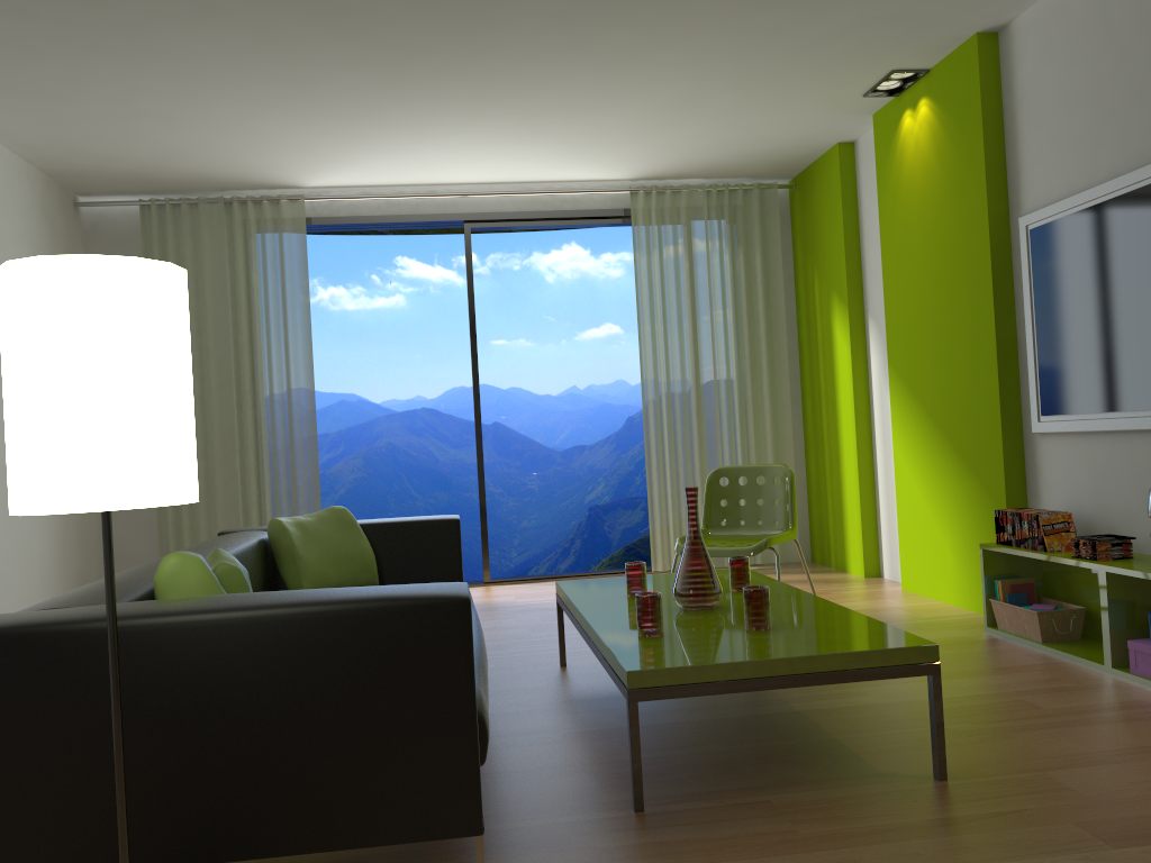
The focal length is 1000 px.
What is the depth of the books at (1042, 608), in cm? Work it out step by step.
Opposite edges: (1025, 608), (1064, 608)
True span ≈ 15.5 cm
Apparent span = 1064 - 1025 = 39 px
Distance = focal length * true span / apparent span = 1000 * 15.5 / 39 = 397.4 cm
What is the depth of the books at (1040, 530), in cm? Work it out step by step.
Opposite edges: (995, 528), (1076, 533)
True span ≈ 33.5 cm
Apparent span = sqrt((1076 - 995)^2 + (533 - 528)^2) = 81 px
Distance = focal length * true span / apparent span = 1000 * 33.5 / 81 = 413.6 cm
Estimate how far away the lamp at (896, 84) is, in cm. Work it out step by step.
Opposite edges: (863, 96), (928, 68)
True span ≈ 35.9 cm
Apparent span = sqrt((928 - 863)^2 + (96 - 68)^2) = 71 px
Distance = focal length * true span / apparent span = 1000 * 35.9 / 71 = 505.6 cm
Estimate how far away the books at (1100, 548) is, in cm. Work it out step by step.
Opposite edges: (1073, 547), (1132, 547)
True span ≈ 21.8 cm
Apparent span = 1132 - 1073 = 59 px
Distance = focal length * true span / apparent span = 1000 * 21.8 / 59 = 369.5 cm
